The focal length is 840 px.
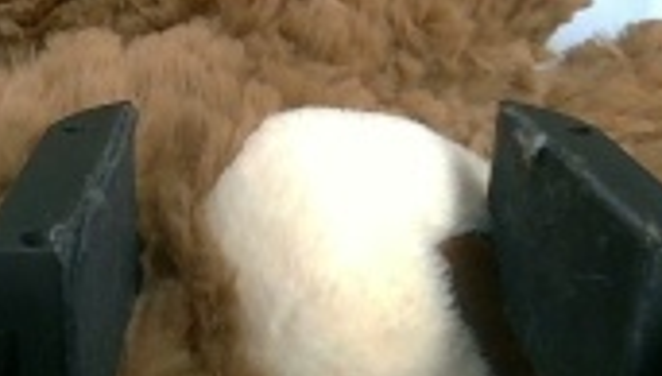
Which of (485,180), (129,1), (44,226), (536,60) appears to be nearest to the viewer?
(44,226)

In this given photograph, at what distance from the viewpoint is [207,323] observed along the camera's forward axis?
100mm

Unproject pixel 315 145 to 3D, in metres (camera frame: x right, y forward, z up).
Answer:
(-0.002, 0.109, 0.006)

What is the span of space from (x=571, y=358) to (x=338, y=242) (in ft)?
0.09

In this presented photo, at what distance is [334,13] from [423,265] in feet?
0.18

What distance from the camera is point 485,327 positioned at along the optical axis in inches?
3.90

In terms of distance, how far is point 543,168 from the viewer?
0.09 m

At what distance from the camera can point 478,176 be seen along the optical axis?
0.12m

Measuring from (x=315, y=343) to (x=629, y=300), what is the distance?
34 mm

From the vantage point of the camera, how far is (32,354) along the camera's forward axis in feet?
0.23

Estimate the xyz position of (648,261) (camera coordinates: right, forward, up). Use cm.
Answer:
(2.5, 7.1, -0.6)

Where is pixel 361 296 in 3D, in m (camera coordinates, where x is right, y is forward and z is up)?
(0.003, 0.095, -0.012)

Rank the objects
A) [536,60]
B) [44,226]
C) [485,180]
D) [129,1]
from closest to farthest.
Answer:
1. [44,226]
2. [485,180]
3. [129,1]
4. [536,60]

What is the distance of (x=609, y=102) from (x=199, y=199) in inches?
3.98

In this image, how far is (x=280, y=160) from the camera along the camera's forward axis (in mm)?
107

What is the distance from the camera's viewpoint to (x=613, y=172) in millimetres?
85

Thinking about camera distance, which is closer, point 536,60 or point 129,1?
point 129,1

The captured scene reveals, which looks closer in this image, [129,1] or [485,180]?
[485,180]

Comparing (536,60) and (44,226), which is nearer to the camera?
(44,226)

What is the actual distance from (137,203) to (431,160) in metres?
0.04

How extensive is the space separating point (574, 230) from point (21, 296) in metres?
0.05

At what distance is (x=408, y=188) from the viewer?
0.11 m

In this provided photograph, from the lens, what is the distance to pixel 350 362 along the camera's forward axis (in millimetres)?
93
